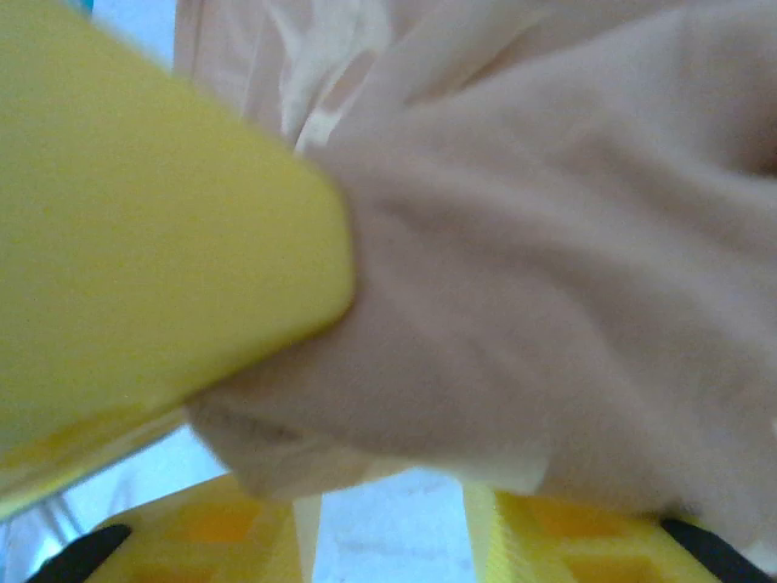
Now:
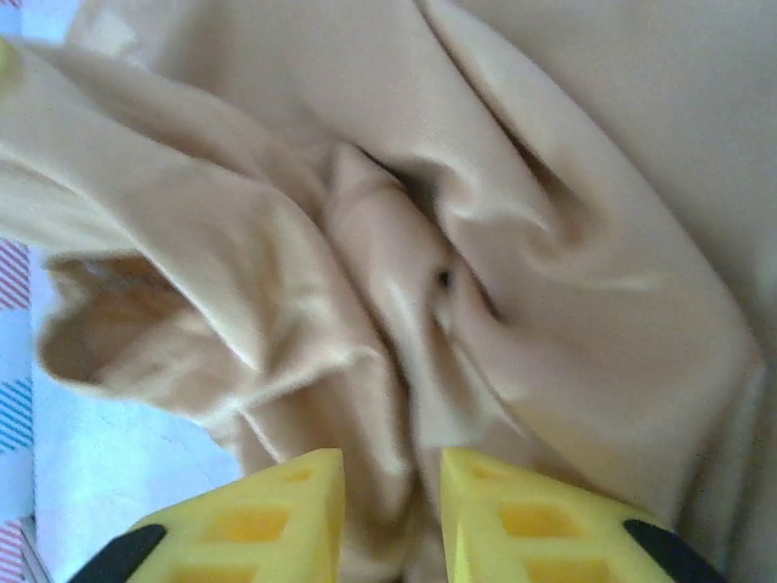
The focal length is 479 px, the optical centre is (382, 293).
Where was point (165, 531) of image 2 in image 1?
on the gripper
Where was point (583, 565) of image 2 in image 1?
on the gripper
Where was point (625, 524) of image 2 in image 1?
on the gripper
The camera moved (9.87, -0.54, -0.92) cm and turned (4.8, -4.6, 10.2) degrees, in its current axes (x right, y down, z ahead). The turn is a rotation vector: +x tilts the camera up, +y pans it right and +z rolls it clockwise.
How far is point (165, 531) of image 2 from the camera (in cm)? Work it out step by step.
Same point in image 1: it moves with the camera, so can't triangulate
Estimated depth ≈ 6.3 cm
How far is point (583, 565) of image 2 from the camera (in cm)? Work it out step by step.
Same point in image 1: it moves with the camera, so can't triangulate
Estimated depth ≈ 5.8 cm
